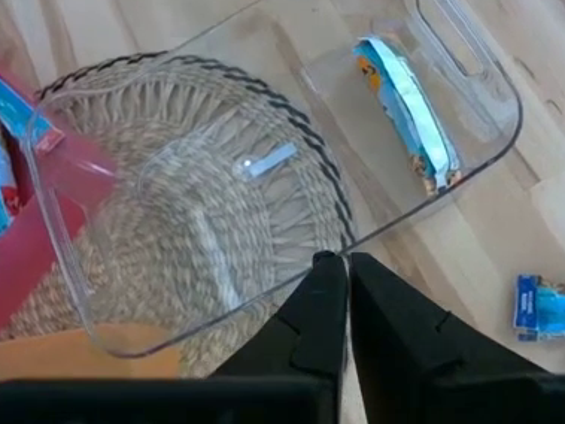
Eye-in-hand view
> Is pixel [485, 17] more distant from the camera than 700 mm? Return a boolean.
False
> Is pixel [425, 212] more distant from the camera than 100 mm? Return a boolean.
True
> Is pixel [23, 236] more distant from the camera than 800 mm? Return a boolean.
False
> Is pixel [544, 36] more distant from the camera than 200 mm? Return a boolean.
True
> Is pixel [117, 285] more distant from the camera than 300 mm? Return a boolean.
True
> Is pixel [479, 188] more distant from the camera than 200 mm? Return a boolean.
True
